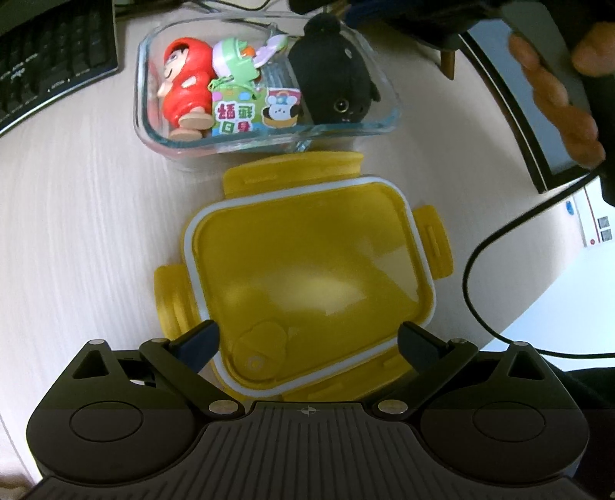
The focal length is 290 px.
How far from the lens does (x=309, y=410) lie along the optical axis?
0.06m

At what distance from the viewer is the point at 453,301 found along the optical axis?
0.25m

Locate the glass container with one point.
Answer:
(154,127)

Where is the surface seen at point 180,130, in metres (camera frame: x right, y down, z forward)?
(-0.090, -0.089, 0.174)

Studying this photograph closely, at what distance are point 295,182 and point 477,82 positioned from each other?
40.4 centimetres

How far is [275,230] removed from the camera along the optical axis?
204 millimetres

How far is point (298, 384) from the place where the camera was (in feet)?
0.60

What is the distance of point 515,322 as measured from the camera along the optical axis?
0.28 m

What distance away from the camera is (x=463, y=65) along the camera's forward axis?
35.8 cm

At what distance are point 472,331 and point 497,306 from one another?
0.05m

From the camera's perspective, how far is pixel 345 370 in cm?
19.7

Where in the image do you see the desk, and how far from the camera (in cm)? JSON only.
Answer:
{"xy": [77, 231], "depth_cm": 16.3}

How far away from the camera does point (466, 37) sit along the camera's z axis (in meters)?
0.35

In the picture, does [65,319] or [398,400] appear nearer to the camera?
[398,400]

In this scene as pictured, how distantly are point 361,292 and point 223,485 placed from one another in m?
0.19

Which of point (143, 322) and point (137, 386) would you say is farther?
point (143, 322)

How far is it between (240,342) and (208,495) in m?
0.15

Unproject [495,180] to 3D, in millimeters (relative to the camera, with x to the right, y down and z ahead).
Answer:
(243, -100, 311)

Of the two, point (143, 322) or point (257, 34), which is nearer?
point (143, 322)

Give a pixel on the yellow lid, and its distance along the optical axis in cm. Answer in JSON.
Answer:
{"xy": [308, 277], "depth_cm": 20.6}
